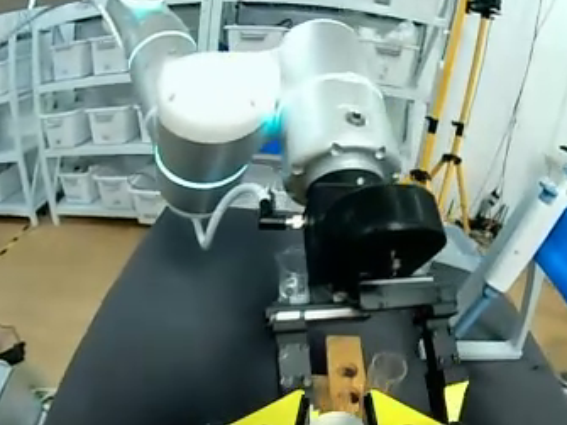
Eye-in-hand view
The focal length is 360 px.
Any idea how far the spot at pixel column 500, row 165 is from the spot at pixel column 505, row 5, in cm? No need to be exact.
Estimated: 121 cm.

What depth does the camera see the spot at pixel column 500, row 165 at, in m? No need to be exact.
The camera is 2.30 m from the spot at pixel column 500, row 165.

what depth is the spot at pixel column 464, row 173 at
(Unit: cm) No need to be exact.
It's about 237 cm away.

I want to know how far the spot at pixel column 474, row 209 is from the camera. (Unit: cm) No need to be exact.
Approximately 249 cm.

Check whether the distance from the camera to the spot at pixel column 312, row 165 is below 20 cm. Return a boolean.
False

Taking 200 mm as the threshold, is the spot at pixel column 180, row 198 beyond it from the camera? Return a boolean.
True

